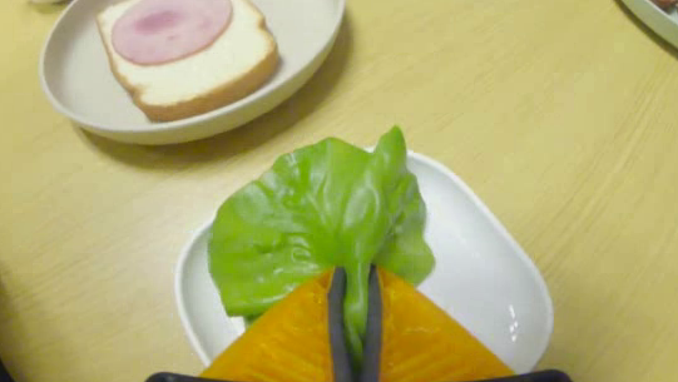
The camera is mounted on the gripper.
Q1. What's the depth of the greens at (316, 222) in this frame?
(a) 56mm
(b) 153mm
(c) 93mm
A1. (b)

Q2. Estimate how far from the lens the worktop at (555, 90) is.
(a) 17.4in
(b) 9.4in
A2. (b)

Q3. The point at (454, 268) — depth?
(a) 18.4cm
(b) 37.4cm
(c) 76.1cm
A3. (a)

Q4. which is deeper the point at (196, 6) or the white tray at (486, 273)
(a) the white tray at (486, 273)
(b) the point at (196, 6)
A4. (b)

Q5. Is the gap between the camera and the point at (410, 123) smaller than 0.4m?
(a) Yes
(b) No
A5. (a)

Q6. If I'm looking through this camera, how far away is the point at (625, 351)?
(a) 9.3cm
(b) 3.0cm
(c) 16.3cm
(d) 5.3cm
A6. (c)

